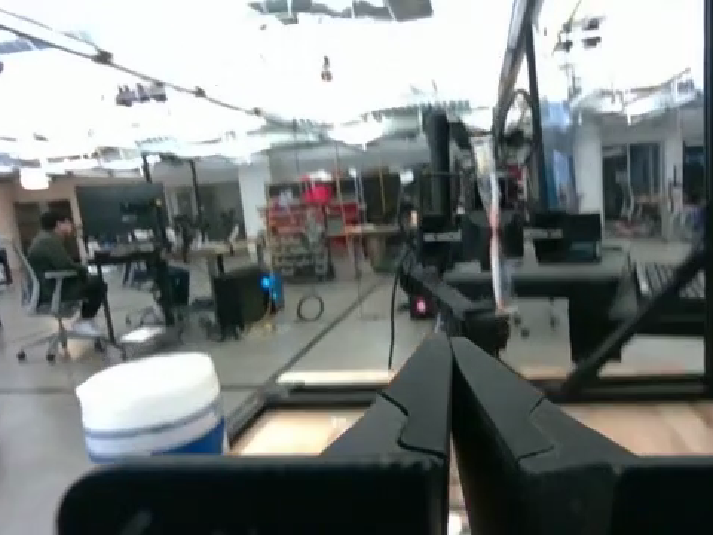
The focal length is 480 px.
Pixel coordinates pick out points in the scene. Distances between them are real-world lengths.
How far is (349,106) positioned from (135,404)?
4.811m

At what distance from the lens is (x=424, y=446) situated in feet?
0.195

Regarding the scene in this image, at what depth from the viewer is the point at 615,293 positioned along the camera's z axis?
1.016m

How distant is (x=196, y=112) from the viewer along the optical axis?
5073mm

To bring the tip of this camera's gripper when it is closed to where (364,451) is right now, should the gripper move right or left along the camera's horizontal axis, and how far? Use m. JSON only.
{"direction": "left", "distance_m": 0.020}

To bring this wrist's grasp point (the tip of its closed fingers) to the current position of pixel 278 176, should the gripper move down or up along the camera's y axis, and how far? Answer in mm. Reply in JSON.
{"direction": "up", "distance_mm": 965}

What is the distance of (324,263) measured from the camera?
516.1 centimetres

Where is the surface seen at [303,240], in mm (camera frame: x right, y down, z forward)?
(-542, -289, 5170)

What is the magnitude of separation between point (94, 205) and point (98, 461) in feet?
14.006

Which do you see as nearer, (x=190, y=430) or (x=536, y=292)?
(x=190, y=430)

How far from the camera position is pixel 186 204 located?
204.70 inches

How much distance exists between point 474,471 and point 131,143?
5717mm

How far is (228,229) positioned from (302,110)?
1.450 m

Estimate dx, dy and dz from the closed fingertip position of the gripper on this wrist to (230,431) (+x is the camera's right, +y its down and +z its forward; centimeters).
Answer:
(-21.7, 23.9, 66.8)

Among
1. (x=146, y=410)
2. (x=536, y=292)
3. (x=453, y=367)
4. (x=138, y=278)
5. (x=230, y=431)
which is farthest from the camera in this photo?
(x=138, y=278)

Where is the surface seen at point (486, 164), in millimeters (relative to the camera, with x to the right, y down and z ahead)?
(173, -137, 624)

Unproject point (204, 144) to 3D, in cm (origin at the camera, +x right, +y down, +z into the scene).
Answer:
(-154.9, -125.9, 511.8)

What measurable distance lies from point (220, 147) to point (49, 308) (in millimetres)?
2144

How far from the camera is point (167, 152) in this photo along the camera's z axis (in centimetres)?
512.8

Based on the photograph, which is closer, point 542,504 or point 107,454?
point 542,504

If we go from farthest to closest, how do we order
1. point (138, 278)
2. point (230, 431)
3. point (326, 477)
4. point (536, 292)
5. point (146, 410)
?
point (138, 278), point (536, 292), point (230, 431), point (146, 410), point (326, 477)

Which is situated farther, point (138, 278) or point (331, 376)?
point (138, 278)

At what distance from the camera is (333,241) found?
5.125 m

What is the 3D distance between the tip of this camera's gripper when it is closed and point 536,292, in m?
1.033

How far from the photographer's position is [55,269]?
4.094m

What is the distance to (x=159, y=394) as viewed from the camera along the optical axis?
404mm

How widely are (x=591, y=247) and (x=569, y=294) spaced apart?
0.849 feet
